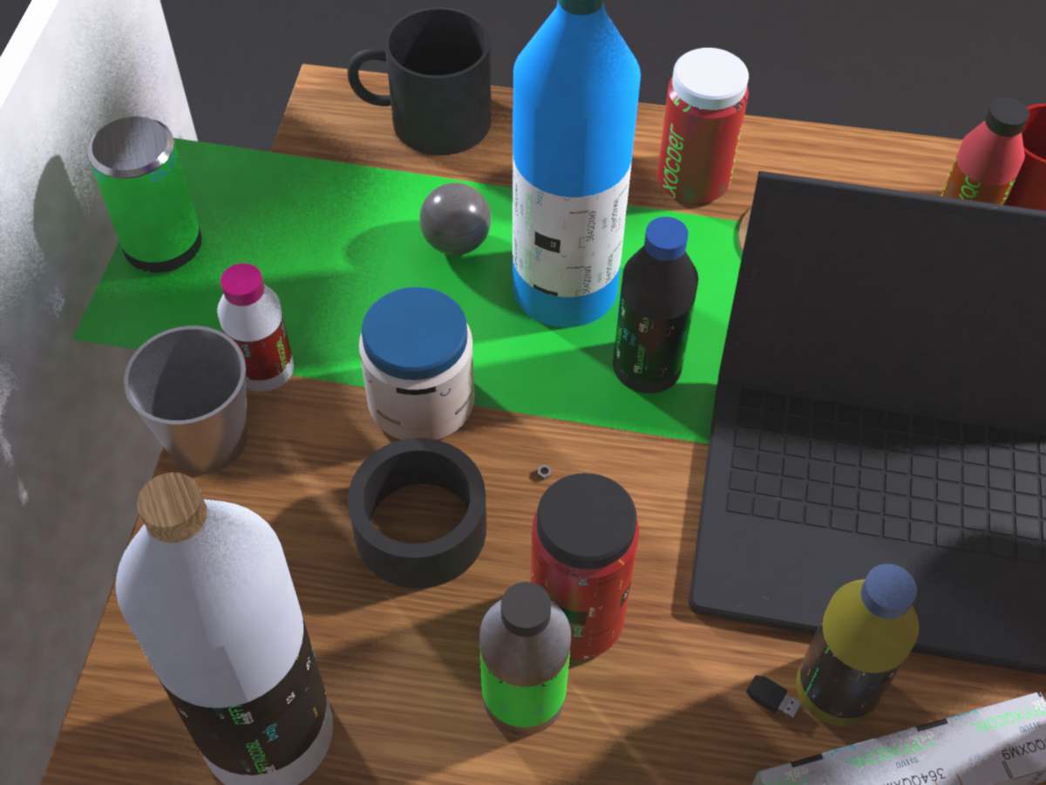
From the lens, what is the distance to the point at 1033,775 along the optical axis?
33.42 inches

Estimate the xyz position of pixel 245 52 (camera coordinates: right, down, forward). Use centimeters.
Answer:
(-48.7, -59.5, 231.9)

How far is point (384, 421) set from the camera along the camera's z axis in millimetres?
1003

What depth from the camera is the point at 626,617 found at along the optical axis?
93.8cm

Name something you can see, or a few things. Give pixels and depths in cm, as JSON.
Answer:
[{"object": "can", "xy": [146, 193], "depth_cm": 102.9}, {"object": "bottle", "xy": [990, 155], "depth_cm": 104.3}]

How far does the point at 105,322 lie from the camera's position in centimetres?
108.1

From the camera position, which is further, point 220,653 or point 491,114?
point 491,114

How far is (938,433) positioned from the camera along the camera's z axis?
1012 mm

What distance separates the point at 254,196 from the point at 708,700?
23.04 inches

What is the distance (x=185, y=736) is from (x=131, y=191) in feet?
1.367

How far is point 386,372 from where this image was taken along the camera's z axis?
3.115 feet

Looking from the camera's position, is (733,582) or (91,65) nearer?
(733,582)

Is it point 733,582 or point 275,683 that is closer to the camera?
point 275,683

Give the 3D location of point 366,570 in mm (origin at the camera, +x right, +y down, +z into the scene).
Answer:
(-113, 129, 956)

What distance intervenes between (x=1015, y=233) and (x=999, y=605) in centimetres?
26.1

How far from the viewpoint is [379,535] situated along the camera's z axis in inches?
36.17

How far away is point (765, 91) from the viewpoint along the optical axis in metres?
2.276

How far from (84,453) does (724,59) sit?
66.1 cm
